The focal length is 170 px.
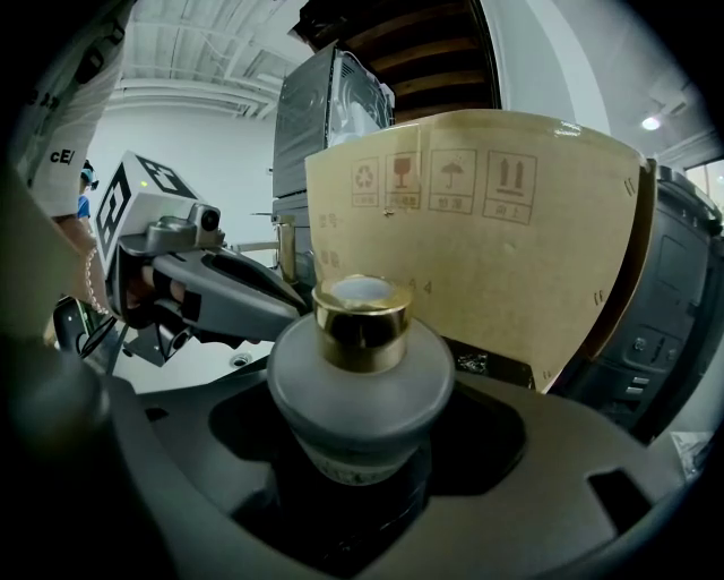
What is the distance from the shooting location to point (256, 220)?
199.7cm

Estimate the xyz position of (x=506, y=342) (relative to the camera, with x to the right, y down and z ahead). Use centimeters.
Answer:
(18.8, 7.4, 18.2)

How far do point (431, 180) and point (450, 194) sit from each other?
0.090 ft

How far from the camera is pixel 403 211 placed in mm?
207

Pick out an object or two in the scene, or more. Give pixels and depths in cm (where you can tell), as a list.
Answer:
- bottle (359, 380)
- cardboard box (509, 249): 14.8 cm

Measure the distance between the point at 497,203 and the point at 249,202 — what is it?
256.9 cm

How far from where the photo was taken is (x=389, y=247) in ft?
0.794

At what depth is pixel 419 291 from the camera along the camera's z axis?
238 mm

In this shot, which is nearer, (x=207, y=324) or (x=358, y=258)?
(x=207, y=324)

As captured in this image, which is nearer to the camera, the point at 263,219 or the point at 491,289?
the point at 491,289

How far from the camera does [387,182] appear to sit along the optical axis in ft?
0.671

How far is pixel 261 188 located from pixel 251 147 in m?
0.578

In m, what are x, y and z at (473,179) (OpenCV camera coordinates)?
(0.114, -0.111, 0.143)

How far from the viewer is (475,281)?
18.3cm

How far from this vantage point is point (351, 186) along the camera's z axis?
0.244 meters

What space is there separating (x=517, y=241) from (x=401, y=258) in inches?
5.70

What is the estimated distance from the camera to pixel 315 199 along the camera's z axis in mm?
313
